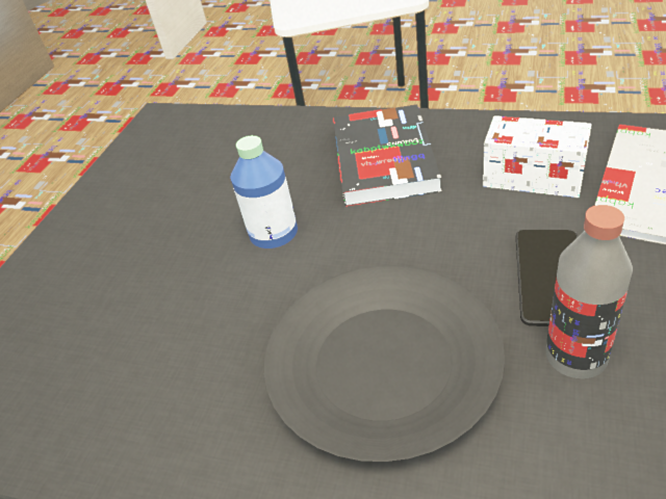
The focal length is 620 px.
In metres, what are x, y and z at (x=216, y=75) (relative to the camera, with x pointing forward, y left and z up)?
(2.570, 0.481, 0.723)

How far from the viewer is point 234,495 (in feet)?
1.885

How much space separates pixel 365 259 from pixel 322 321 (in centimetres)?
11.6

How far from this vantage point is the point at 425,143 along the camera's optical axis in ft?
2.946

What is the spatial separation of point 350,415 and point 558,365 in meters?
0.214

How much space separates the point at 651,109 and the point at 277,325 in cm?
175.6

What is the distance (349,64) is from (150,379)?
2.012 m

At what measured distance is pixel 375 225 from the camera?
32.35 inches

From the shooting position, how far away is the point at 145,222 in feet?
2.941

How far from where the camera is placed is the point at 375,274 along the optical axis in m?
0.728

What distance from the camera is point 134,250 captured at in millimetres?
855

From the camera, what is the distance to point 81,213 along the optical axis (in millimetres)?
936

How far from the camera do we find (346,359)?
66.4 cm

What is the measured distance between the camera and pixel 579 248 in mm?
525

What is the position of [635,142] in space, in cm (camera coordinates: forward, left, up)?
(85.1, -42.0, 14.8)

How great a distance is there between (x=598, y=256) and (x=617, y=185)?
1.072 feet

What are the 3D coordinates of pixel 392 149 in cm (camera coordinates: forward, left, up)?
(90.0, -8.7, 14.7)

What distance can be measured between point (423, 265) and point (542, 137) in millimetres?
230
